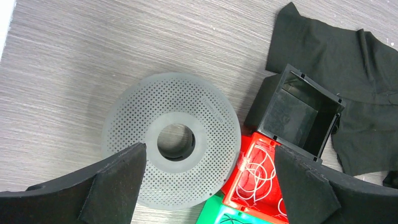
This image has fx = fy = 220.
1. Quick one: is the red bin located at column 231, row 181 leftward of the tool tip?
no
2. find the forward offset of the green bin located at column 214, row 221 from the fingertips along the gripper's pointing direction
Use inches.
0.6 inches
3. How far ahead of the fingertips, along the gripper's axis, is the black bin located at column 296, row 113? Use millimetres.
216 millimetres
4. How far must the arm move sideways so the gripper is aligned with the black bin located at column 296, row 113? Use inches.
right 6.9 inches
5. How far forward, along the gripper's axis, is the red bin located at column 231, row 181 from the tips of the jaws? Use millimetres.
65 millimetres
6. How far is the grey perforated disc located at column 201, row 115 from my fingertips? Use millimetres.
175 millimetres
